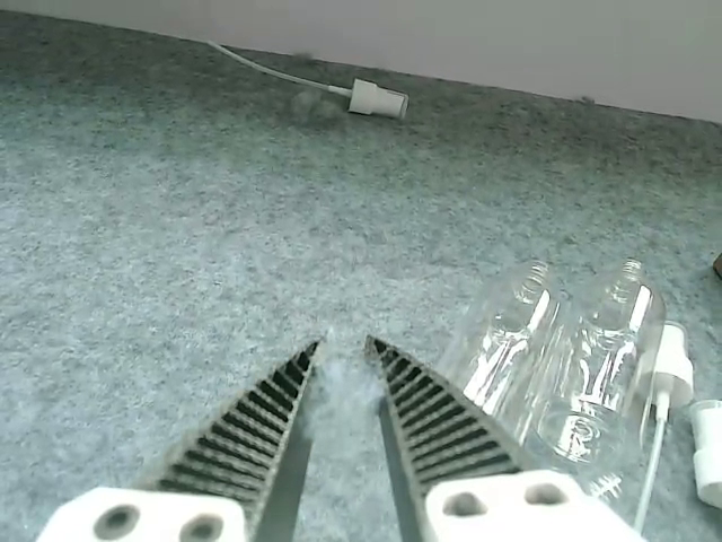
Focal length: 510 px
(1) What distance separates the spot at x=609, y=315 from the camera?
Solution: 273 millimetres
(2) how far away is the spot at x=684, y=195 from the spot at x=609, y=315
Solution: 154 millimetres
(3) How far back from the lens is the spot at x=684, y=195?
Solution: 365 millimetres
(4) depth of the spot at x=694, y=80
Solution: 429 millimetres
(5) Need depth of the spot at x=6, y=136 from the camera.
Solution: 302 millimetres
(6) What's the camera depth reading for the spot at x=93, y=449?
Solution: 189 millimetres
